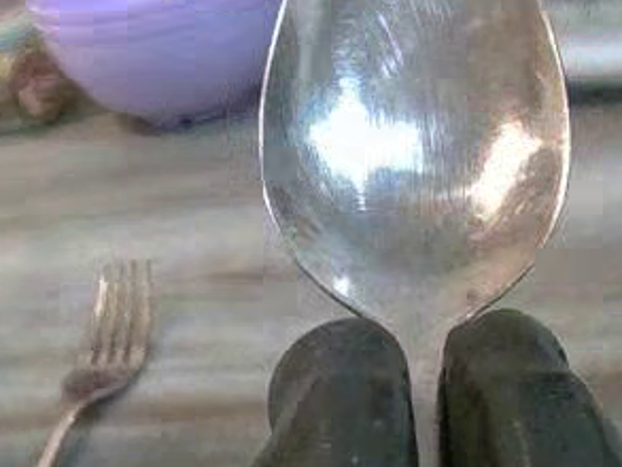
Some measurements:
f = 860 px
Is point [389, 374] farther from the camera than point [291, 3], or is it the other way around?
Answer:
Point [291, 3].
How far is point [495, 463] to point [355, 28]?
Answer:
7.1 cm.
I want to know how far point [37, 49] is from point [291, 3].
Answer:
41.7 cm.
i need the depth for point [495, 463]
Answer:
6.8 cm.
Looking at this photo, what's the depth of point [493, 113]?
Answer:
11.9 cm.
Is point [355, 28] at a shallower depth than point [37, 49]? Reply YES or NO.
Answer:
YES.
